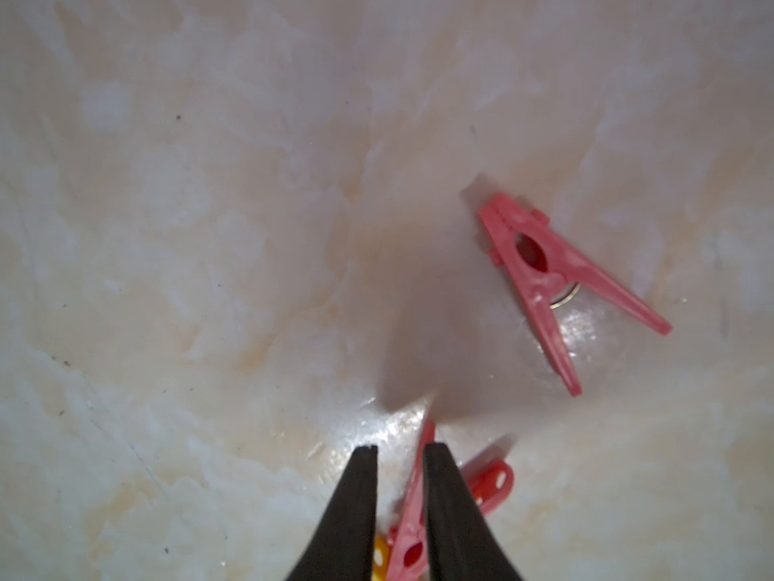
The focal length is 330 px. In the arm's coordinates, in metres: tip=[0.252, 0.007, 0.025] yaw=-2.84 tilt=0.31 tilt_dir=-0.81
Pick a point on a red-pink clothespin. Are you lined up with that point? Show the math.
Red-pink clothespin: pixel (413, 509)
Spot straight below the gripper: (417, 434)
Gap right in the picture ≈ 0.001 m
Gap up in the picture ≈ -0.018 m
Picture right, in the arm's axes = (cos(yaw), sin(yaw)) = (cos(-2.84), sin(-2.84)) = (-0.955, -0.297)
Picture up, in the arm's axes = (-sin(yaw), cos(yaw)) = (0.297, -0.955)
Move = gap right * picture right + gap up * picture up = 0.001 * (-0.955, -0.297) + (-0.018) * (0.297, -0.955) = (-0.006, 0.017) m
Target = tip + move = (0.252, 0.007) + (-0.006, 0.017) = (0.246, 0.024) m
Length of the move = sqrt((-0.006)^2 + 0.017^2) = 0.018 m
Lined up (within 0.02 m)? 0.018 < 0.02, so yes
